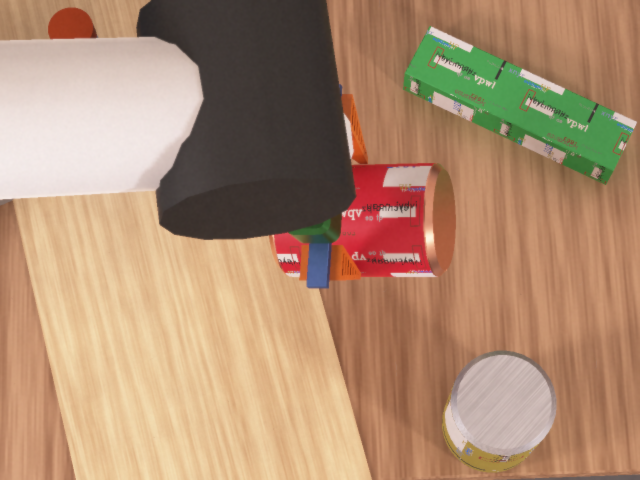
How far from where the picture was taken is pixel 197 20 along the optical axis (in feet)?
2.516

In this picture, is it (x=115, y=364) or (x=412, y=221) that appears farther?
(x=115, y=364)

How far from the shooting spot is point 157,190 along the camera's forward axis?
78.5cm

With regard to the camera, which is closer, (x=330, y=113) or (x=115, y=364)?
(x=330, y=113)

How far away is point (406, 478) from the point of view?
45.97 inches

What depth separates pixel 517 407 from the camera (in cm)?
106.9

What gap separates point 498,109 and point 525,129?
26 millimetres

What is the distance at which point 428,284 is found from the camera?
3.956 ft

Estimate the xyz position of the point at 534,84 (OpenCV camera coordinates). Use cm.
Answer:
(16.9, -12.2, 120.8)

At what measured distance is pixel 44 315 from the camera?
120.2 centimetres

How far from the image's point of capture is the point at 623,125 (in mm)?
1198

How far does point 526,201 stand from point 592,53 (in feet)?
0.455

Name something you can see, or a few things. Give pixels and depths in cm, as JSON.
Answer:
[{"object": "box", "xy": [518, 105], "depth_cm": 120.3}]

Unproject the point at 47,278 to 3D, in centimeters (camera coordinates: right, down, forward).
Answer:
(-21.5, 3.0, 120.9)

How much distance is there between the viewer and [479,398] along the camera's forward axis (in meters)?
1.071

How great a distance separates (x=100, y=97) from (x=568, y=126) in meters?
0.547

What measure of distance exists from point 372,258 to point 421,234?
38 millimetres
